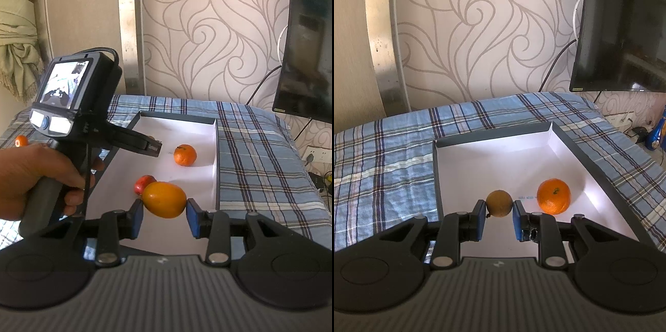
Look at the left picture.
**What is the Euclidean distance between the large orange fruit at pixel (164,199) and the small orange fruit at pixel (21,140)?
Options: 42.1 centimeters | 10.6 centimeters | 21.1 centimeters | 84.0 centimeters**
42.1 centimeters

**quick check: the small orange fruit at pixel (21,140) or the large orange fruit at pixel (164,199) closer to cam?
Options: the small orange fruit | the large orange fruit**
the large orange fruit

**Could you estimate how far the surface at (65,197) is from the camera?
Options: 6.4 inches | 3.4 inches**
6.4 inches

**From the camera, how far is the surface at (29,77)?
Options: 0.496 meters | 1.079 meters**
0.496 meters

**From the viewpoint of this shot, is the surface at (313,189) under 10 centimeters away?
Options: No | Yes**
No

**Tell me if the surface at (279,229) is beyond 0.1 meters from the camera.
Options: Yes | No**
No

